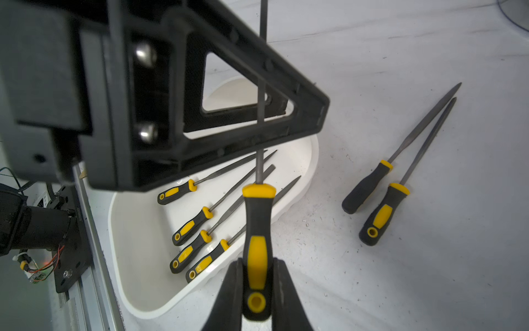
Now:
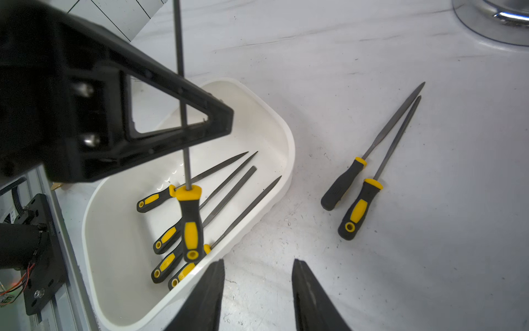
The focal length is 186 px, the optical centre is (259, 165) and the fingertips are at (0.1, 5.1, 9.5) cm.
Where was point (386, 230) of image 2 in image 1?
[412, 237]
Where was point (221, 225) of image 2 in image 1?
[238, 221]
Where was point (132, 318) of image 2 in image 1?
[152, 304]
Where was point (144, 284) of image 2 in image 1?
[162, 273]
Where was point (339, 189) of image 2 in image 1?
[362, 192]
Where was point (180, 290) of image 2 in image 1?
[199, 283]
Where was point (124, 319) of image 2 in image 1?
[145, 305]
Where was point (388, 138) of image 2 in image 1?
[417, 142]
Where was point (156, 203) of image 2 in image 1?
[176, 196]
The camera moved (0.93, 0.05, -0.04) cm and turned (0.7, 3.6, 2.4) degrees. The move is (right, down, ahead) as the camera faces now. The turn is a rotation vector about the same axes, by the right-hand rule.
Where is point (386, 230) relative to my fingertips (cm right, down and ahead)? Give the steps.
In image 1: (412, 237)
Lens distortion: small, but non-square pixels can throw off triangulation
Depth by eye ≈ 18.0 cm
Right of the camera ≈ 12.4 cm
Down from the camera ≈ 5.9 cm
Offset = (right, down, depth) − fingertips = (12.4, 5.9, 18.0) − (0.1, 5.1, 9.5) = (12.3, 0.8, 8.5) cm
If I closed now, would that point be between the fingertips? no
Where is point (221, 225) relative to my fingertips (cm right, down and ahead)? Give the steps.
In image 1: (238, 221)
Lens distortion: small
With the camera's turn undone = (238, 221) rotated by (-0.7, -3.6, -2.4) degrees = (228, 225)
Shift in x = 228 − 221 = 7 px, too small to triangulate
Depth by eye ≈ 23.6 cm
Right of the camera ≈ -4.9 cm
Down from the camera ≈ 7.1 cm
Offset = (right, down, depth) − fingertips = (-4.9, 7.1, 23.6) − (0.1, 5.1, 9.5) = (-5.0, 2.0, 14.1) cm
If I closed now, would that point be between the fingertips? no
